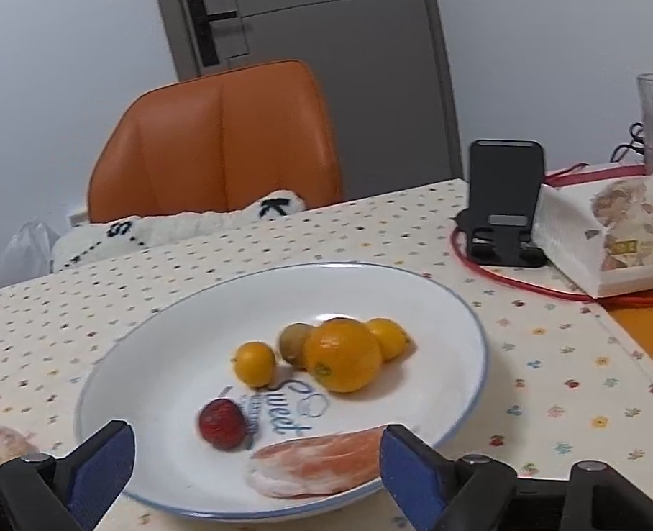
The depth of the spot at (86, 49) is 59.9 inches.
The spot at (622, 288) has a depth from the camera of 12.0 inches.
Between the spot at (336, 488) and the spot at (373, 19), the more distant from the lens is the spot at (373, 19).
Along the camera's viewing axis, the spot at (633, 144) is 23.2 inches out.
